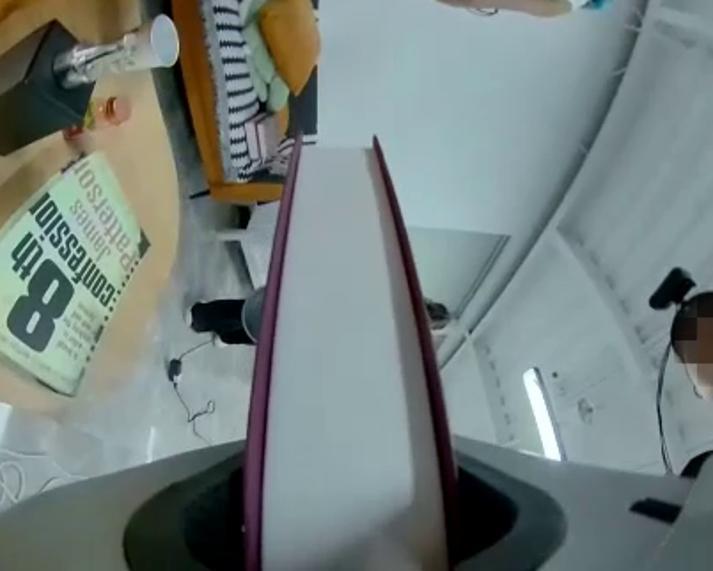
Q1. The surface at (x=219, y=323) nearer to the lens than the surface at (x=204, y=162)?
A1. No

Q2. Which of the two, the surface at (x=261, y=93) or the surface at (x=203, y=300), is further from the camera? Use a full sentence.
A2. Checking the surface at (x=261, y=93) against the surface at (x=203, y=300), the farther from the camera turns out to be the surface at (x=203, y=300).

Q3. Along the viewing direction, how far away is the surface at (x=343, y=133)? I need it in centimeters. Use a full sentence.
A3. The picture puts the surface at (x=343, y=133) at a depth of 168 cm.

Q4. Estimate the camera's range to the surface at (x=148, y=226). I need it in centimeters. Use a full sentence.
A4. The surface at (x=148, y=226) is at a depth of 40 cm.

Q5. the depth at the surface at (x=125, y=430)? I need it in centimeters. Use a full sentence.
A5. From where the picture was taken, the surface at (x=125, y=430) is about 73 cm away.

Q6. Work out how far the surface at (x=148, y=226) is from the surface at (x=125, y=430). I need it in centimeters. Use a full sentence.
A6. The Euclidean distance from the surface at (x=148, y=226) to the surface at (x=125, y=430) measures 89 cm.

